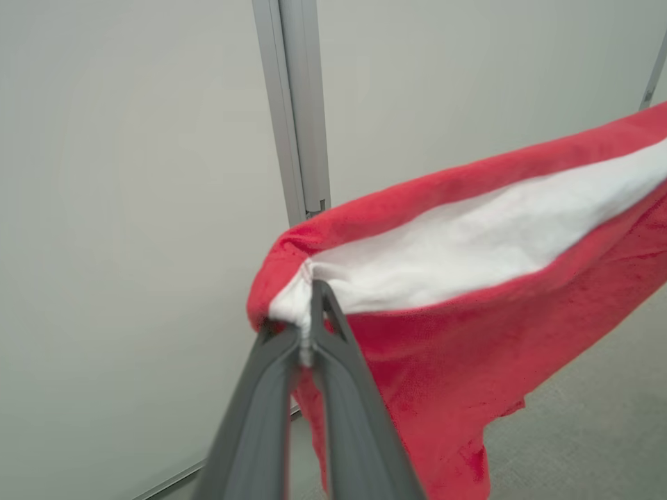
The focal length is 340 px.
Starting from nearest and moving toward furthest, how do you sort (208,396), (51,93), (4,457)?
(51,93) < (4,457) < (208,396)

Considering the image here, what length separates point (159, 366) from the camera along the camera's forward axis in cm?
44.8

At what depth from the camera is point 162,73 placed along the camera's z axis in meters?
0.34

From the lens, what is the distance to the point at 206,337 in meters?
0.48

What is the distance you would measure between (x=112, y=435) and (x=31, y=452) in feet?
0.31

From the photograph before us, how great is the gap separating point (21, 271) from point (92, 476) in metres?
0.34

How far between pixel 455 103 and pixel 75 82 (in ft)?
1.81

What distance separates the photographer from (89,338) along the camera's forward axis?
0.38 m

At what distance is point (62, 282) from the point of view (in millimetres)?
342

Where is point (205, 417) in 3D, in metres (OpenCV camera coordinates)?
(-0.211, 0.276, 0.531)

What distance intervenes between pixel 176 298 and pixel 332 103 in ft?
1.09

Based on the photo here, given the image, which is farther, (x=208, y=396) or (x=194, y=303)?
(x=208, y=396)

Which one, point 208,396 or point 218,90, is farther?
point 208,396

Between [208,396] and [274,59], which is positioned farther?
[208,396]

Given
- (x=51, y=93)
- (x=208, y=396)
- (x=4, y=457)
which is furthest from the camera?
(x=208, y=396)

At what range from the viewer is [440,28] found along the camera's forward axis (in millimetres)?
521

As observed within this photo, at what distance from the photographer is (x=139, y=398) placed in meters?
0.45

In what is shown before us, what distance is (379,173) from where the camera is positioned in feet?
1.84

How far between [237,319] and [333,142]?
0.972 feet

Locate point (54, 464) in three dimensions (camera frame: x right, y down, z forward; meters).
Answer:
(-0.375, 0.289, 0.404)

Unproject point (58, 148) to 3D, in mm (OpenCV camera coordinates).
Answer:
(-261, -97, 302)

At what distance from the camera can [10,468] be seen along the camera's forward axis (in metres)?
0.37

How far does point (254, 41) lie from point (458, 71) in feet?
1.17
